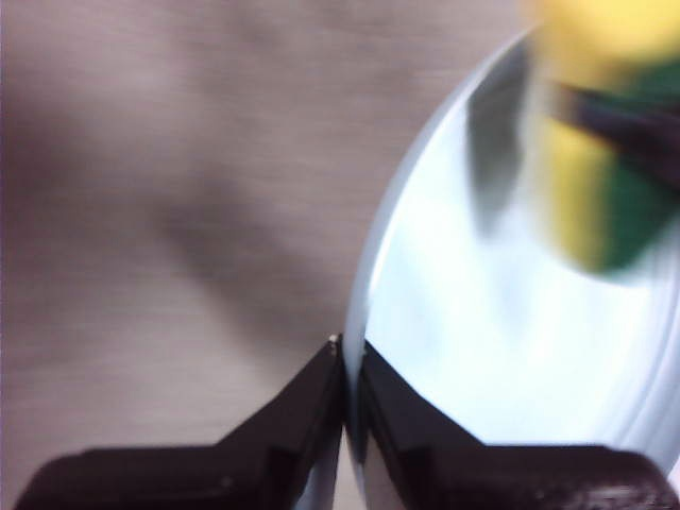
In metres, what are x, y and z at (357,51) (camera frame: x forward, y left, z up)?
(0.324, -0.006, 0.137)

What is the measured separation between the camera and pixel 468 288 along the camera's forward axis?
162mm

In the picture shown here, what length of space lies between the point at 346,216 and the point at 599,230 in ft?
0.53

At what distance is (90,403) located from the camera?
0.21 metres

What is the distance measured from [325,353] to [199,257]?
14.8 cm

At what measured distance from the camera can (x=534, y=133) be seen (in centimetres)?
15.7

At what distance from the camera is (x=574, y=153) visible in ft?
0.48

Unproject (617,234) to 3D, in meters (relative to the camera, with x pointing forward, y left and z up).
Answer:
(0.154, -0.086, 0.007)

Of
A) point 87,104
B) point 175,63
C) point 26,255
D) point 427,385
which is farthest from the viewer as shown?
point 175,63

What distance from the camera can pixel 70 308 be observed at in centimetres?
21.7

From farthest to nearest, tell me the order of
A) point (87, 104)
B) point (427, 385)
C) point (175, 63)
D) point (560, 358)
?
point (175, 63) > point (87, 104) > point (560, 358) > point (427, 385)

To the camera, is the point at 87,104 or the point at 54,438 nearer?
the point at 54,438

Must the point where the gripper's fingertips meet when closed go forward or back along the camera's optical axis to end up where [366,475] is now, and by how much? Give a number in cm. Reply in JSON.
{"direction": "back", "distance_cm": 2.8}

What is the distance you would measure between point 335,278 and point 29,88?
177mm

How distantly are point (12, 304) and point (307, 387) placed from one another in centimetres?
17.4

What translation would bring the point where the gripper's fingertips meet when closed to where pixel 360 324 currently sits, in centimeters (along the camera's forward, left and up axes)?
(-1.7, -0.3, 1.0)

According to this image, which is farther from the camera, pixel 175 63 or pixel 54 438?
pixel 175 63

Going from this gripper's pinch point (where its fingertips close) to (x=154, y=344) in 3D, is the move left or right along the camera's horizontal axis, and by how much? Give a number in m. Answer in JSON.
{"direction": "left", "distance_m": 0.092}

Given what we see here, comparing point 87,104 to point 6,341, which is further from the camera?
point 87,104

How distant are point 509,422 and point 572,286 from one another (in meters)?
0.06

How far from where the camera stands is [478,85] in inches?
5.80

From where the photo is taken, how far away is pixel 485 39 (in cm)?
38.2

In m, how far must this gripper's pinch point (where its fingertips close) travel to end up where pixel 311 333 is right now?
0.14

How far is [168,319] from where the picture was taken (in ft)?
0.77

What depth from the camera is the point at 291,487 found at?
69 millimetres

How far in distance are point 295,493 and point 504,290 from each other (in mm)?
119

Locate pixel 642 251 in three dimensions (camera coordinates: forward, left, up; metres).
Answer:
(0.158, -0.096, 0.001)
